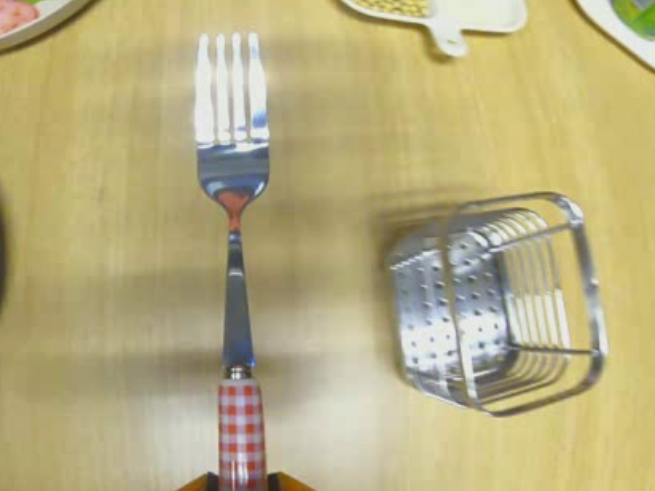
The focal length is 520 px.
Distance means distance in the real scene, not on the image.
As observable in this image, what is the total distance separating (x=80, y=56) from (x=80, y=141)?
0.253 feet

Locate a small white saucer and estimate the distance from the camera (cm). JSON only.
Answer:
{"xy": [614, 3], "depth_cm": 37.7}

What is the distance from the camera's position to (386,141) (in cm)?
32.3

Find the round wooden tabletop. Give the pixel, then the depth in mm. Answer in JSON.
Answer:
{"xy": [104, 265], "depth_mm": 287}

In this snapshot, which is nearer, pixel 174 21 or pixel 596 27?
pixel 174 21

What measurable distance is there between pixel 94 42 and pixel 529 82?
313 mm

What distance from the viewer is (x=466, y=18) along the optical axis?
34.3 centimetres

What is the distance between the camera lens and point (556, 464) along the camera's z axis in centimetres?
30.1

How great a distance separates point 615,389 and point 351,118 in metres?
0.278

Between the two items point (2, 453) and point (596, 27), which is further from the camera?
point (596, 27)

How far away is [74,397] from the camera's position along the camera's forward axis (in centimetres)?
27.1

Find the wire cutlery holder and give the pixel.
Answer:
[498, 303]

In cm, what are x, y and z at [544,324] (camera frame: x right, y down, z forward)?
(14.0, 5.5, 31.1)

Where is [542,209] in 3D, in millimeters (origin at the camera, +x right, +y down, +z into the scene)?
(145, -28, 329)

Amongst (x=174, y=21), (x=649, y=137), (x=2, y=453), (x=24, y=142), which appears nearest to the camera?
(x=2, y=453)

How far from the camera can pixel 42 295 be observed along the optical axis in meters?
0.279

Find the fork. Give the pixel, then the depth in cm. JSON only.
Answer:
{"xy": [231, 157], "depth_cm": 16.0}

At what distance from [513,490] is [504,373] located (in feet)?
0.313

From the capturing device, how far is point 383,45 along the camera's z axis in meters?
0.338

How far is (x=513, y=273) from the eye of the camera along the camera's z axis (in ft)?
1.016

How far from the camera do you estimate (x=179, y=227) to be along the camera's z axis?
29.7 cm
